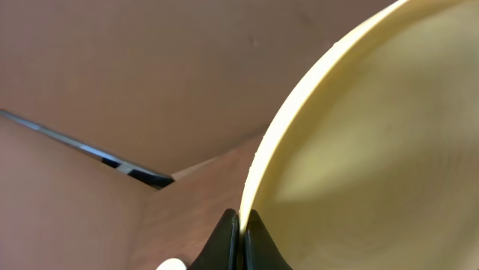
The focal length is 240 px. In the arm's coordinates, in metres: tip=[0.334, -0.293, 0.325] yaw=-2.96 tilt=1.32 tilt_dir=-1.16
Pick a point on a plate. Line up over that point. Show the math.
Plate: at (373, 142)
Going straight down, the gripper lands at: (279, 243)
Gap right in the image ≈ 0.054 m
Gap up in the image ≈ 0.023 m
Image right, in the arm's axes = (cos(yaw), sin(yaw)) = (cos(-2.96), sin(-2.96)) = (-0.984, -0.181)
Image up, in the arm's axes = (-sin(yaw), cos(yaw)) = (0.181, -0.984)
Move = gap right × image right + gap up × image up = 0.054 × (-0.984, -0.181) + 0.023 × (0.181, -0.984) = (-0.049, -0.032) m
New position = tip + move = (0.334, -0.293) + (-0.049, -0.032) = (0.285, -0.325) m
Distance to move = √((-0.049)² + (-0.032)²) = 0.059 m
Lined up already (within 0.02 m)? 0.059 ≥ 0.02, so no
